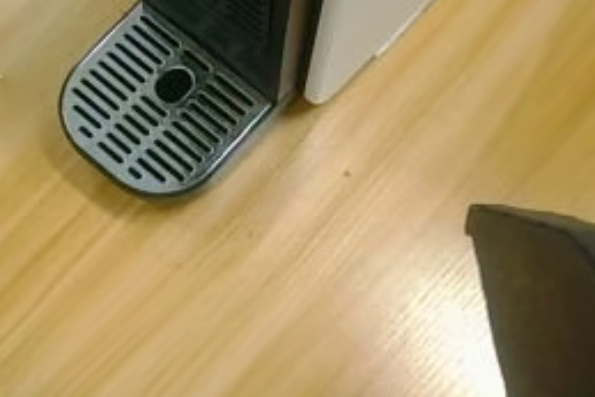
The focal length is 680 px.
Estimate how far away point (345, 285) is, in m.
0.32
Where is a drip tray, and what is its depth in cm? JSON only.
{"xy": [152, 109], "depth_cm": 31.3}
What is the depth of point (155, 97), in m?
0.31
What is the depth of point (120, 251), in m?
0.33
